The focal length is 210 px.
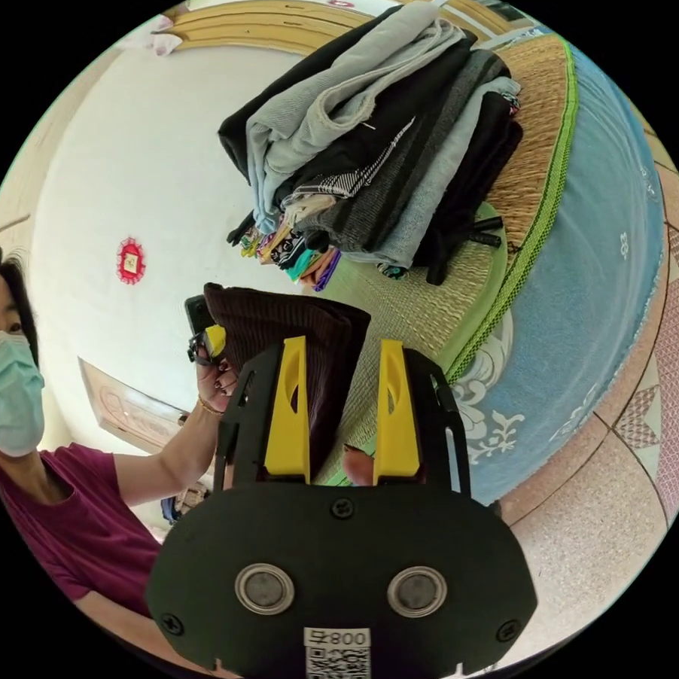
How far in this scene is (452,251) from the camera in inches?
10.82

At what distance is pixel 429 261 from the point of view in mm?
281

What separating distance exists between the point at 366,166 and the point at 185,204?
52.13 inches

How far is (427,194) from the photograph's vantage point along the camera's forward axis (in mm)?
219

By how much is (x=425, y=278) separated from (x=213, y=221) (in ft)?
4.117

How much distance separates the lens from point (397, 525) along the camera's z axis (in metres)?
0.039

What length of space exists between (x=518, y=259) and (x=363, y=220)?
0.181 metres

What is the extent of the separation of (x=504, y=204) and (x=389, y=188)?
16.8cm

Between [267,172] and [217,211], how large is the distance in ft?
3.326

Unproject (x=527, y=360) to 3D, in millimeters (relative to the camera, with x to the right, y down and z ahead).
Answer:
(210, 22, 181)

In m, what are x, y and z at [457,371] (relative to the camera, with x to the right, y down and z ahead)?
(0.133, 0.035, 0.217)

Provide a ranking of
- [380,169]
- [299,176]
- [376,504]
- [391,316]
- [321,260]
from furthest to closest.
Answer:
1. [321,260]
2. [391,316]
3. [299,176]
4. [380,169]
5. [376,504]

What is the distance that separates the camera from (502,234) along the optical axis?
0.197m

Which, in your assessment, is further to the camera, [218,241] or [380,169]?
[218,241]

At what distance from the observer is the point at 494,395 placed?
20.3cm

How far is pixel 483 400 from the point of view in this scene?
0.685 ft

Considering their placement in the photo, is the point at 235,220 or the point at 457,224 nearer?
the point at 457,224

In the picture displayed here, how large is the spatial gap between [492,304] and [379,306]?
25.5 cm

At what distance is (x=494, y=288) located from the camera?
197 mm

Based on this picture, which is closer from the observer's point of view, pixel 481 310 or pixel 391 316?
pixel 481 310

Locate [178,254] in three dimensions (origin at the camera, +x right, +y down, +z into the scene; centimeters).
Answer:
(-99.8, -53.3, 104.6)

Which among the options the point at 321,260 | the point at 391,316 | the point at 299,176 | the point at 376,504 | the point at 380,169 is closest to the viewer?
the point at 376,504

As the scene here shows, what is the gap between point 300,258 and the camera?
0.874m
